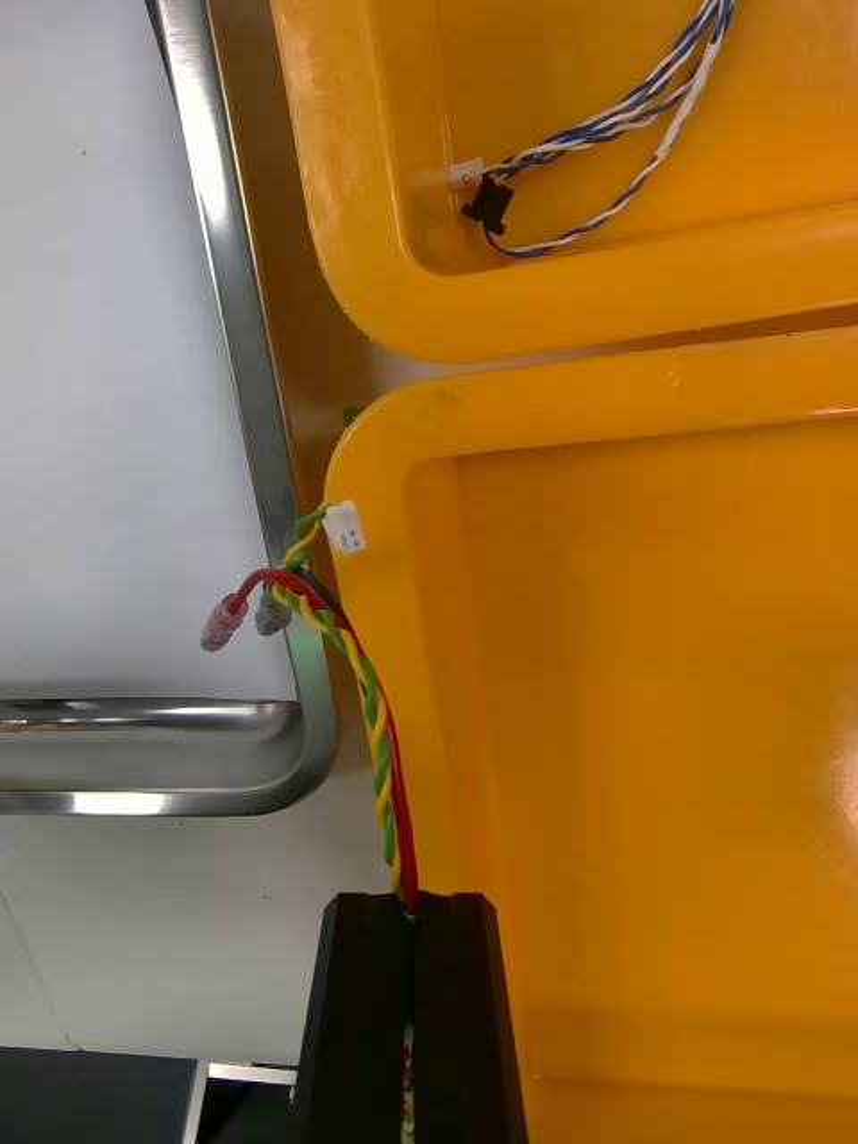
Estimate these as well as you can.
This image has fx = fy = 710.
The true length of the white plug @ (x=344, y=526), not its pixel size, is one centimetre.
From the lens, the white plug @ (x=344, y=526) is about fourteen centimetres away.
